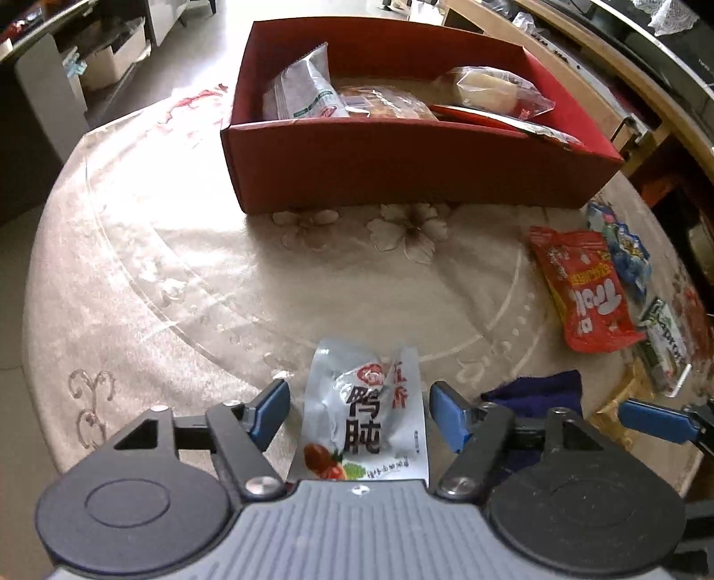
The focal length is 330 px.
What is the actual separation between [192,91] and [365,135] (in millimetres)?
218

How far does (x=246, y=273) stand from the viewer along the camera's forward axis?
175 millimetres

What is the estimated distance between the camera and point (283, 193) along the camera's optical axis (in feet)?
0.57

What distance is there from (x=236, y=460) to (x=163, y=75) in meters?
1.12

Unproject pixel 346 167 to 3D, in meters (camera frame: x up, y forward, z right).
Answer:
(0.075, 0.166, -0.007)

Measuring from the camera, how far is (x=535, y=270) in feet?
0.67

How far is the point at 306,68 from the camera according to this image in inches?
7.24

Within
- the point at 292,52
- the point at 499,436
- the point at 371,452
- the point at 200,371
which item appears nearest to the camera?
the point at 499,436

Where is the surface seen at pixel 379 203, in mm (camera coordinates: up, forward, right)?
(67, 201, 12)

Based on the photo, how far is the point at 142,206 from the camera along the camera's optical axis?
0.18m

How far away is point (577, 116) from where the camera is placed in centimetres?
20.3

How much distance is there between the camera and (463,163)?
0.17 meters

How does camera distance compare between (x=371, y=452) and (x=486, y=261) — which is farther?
(x=486, y=261)

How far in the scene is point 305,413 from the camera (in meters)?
0.14

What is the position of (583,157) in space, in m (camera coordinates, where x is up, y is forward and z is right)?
(0.102, 0.169, 0.150)

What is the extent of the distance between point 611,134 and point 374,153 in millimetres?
406

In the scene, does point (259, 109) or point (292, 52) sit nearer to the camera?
point (259, 109)

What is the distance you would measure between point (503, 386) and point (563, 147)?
0.15m

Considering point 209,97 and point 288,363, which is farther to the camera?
point 209,97

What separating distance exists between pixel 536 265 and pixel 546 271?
0.01 meters

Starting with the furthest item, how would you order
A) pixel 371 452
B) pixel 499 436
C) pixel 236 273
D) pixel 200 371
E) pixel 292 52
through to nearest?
pixel 292 52, pixel 236 273, pixel 200 371, pixel 371 452, pixel 499 436

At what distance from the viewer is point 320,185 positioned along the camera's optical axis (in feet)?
0.57

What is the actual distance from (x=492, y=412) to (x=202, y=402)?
13.1cm
